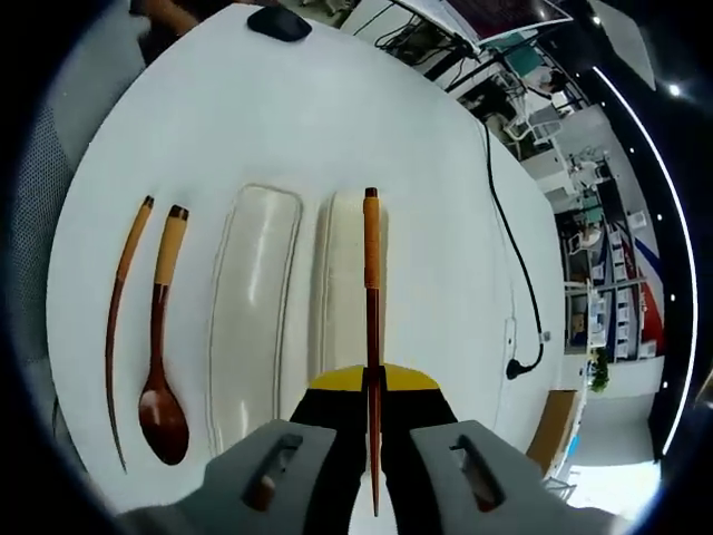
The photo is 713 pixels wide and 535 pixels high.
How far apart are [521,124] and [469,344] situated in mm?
2356

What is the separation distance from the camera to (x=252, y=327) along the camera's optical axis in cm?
14.3

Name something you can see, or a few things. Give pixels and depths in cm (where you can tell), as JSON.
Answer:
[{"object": "black mouse", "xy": [279, 22]}, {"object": "cream plastic cutlery case", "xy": [340, 290], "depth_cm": 17.2}, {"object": "tan wrapped handle", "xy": [169, 247], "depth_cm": 11.6}, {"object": "round white table", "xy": [423, 201], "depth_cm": 26.4}, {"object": "black cable", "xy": [519, 258]}]

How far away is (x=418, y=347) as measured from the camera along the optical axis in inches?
8.74

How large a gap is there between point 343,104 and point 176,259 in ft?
0.758

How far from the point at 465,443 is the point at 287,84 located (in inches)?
12.06

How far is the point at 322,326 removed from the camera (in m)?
0.164

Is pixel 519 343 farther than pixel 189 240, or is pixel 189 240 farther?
pixel 519 343

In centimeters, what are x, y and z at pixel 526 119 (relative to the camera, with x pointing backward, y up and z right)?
(-152.7, 130.9, 146.0)

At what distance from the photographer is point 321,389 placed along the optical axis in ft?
0.271

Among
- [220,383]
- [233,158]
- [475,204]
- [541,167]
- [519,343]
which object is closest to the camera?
[220,383]

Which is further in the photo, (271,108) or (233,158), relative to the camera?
(271,108)

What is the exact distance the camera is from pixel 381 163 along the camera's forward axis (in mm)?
239

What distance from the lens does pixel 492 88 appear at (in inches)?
58.19

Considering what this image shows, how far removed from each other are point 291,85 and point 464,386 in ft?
1.348

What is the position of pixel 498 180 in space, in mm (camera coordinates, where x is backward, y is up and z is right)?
(-418, 168, 270)

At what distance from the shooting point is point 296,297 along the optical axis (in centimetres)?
16.5

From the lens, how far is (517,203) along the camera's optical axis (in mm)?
460
